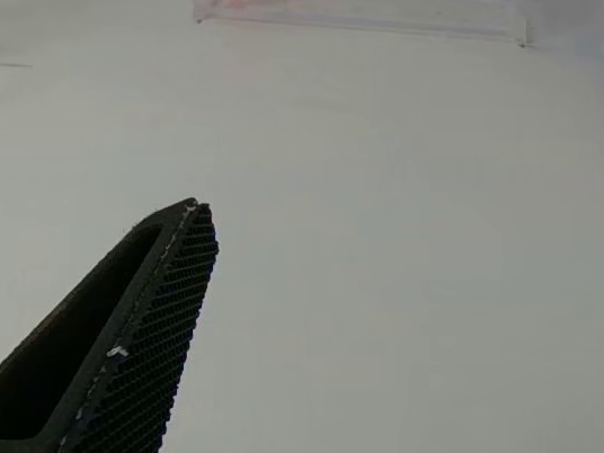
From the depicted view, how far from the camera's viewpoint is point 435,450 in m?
0.25

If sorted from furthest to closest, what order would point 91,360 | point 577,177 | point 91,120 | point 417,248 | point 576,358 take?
point 91,120 > point 577,177 > point 417,248 > point 576,358 > point 91,360

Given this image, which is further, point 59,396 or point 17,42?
point 17,42

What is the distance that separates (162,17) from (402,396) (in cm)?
37.7

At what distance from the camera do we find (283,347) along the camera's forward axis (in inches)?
11.41

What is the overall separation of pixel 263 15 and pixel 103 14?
0.365 feet

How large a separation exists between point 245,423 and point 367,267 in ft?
0.31

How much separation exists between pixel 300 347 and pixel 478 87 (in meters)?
0.24

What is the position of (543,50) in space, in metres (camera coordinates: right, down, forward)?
(0.171, -0.125, 0.500)

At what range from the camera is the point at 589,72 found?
471 mm

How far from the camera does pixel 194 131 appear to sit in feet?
1.39

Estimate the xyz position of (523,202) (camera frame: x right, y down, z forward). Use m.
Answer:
(0.112, -0.012, 0.358)

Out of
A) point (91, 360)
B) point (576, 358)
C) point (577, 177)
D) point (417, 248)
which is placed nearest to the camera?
point (91, 360)

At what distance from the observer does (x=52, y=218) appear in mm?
362

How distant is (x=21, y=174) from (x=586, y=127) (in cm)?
30.6

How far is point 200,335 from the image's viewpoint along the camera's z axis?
0.29m

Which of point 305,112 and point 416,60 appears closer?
point 305,112

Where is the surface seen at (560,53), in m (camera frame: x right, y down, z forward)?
(0.181, -0.122, 0.494)

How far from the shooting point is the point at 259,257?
333 millimetres

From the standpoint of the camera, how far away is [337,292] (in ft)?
1.03

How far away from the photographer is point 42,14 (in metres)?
0.55

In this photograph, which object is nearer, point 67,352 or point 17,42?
point 67,352

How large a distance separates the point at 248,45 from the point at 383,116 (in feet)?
0.42
